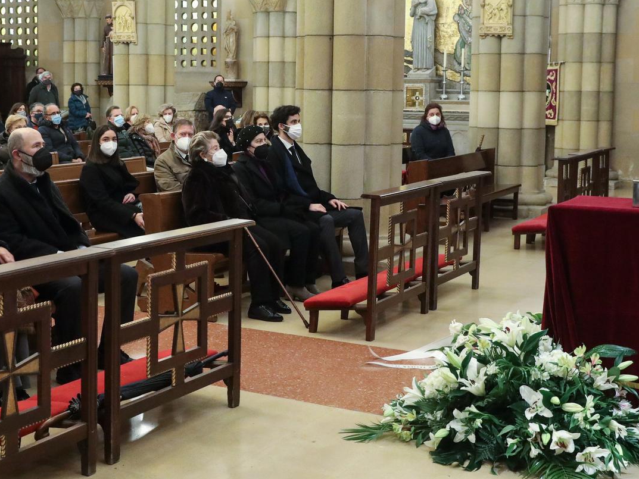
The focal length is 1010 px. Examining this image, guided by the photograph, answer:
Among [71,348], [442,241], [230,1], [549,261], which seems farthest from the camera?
[230,1]

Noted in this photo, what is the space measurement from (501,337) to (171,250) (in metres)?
1.50

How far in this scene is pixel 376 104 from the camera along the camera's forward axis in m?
7.99

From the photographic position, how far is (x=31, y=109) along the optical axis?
1373cm

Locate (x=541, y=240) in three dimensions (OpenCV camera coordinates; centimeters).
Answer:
(235, 0, 1096)

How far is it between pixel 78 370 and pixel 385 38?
3843mm

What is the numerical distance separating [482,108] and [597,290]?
830 centimetres

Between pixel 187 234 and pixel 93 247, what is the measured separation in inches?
23.7

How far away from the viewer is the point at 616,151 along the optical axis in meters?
16.6

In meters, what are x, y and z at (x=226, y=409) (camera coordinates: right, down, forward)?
(-0.45, 0.82, 4.90)

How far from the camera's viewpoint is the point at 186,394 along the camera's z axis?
4.67m

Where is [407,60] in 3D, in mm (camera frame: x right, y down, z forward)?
(1782, -3640, 20655)

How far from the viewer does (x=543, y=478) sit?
4062 mm

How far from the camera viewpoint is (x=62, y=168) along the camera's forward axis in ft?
29.2

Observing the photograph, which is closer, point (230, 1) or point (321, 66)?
point (321, 66)

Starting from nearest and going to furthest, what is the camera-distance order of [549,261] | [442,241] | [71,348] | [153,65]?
[71,348] → [549,261] → [442,241] → [153,65]

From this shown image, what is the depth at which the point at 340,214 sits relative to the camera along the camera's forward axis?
777 centimetres

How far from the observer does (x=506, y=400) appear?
14.1 feet

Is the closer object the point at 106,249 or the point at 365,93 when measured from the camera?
the point at 106,249

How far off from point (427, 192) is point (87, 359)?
11.3 ft

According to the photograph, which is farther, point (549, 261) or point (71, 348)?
point (549, 261)

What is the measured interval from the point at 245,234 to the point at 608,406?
3262mm

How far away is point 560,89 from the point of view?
16.8m
